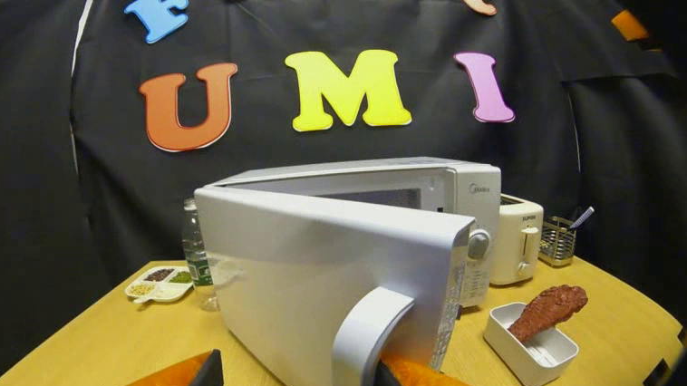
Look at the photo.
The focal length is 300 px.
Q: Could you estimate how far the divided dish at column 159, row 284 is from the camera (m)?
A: 0.495
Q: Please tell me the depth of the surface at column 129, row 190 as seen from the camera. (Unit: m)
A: 0.679
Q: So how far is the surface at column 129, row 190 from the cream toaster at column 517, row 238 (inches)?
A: 38.1
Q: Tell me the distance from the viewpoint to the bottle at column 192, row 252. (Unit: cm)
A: 42.4
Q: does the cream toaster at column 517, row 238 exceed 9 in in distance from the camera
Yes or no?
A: Yes.
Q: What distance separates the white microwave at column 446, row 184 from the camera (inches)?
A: 14.4
